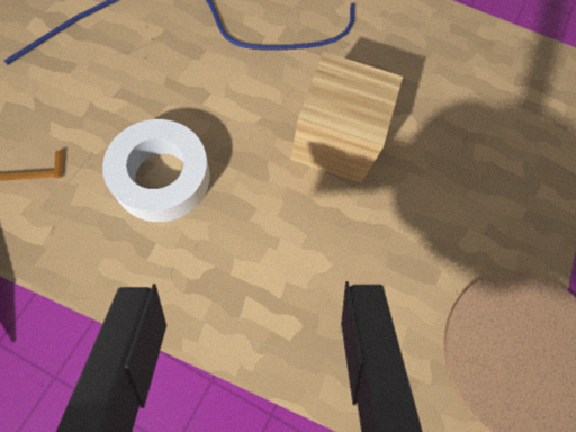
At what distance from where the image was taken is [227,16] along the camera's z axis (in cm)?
30.0

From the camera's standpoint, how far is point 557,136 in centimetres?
28.8

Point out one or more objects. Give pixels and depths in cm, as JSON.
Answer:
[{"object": "cube", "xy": [345, 117], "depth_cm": 22.4}, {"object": "hex key", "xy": [38, 173], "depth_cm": 24.6}]

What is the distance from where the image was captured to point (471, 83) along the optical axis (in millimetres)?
297

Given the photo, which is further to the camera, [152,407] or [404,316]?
[404,316]

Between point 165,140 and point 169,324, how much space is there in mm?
104

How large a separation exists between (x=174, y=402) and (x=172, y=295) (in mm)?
55

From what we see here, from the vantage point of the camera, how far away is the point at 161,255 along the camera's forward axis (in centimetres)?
24.0

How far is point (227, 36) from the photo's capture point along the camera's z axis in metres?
0.290

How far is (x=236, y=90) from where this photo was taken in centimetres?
28.0

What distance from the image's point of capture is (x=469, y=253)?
0.835 feet

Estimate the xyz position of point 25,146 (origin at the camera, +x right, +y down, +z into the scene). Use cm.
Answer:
(-16.0, -4.2, 25.5)

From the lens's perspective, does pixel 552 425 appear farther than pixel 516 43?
No

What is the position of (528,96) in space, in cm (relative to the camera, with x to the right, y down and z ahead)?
(17.0, -8.5, 29.7)

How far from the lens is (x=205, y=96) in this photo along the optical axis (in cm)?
27.7

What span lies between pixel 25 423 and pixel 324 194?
0.652ft

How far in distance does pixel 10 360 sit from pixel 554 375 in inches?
11.40

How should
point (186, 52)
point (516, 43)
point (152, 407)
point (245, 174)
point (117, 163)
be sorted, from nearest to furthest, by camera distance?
point (152, 407) → point (117, 163) → point (245, 174) → point (186, 52) → point (516, 43)
